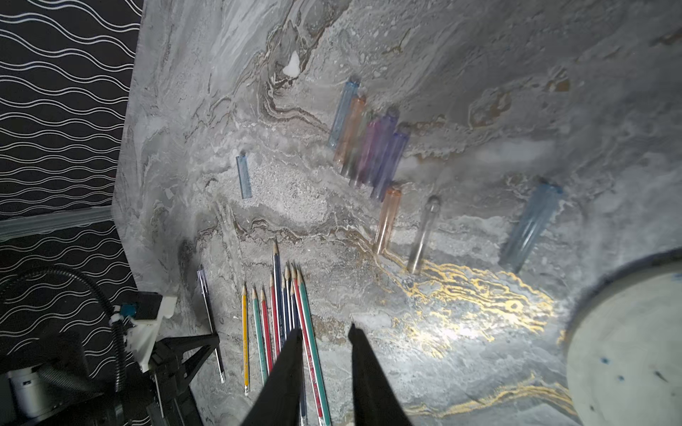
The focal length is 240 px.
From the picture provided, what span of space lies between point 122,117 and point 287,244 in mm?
584

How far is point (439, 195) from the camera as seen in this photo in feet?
0.513

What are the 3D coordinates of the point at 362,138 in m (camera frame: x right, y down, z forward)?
(0.024, -0.050, 0.183)

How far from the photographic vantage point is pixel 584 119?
0.368 feet

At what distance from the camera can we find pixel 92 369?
627 millimetres

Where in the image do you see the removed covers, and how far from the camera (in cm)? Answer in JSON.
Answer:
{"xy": [373, 148], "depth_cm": 17.8}

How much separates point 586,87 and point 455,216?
8.1cm

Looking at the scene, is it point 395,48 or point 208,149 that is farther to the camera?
point 208,149

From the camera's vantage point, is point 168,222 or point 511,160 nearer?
point 511,160

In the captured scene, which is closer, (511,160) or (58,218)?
(511,160)

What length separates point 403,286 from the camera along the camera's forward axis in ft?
0.600

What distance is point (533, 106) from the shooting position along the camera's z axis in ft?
0.401

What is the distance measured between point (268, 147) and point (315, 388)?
25.3 cm

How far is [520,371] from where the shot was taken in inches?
5.72

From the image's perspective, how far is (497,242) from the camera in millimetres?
141

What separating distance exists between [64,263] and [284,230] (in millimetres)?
848

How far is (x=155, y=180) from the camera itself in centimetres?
46.9

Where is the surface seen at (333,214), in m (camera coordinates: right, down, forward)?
(0.003, 0.005, 0.214)
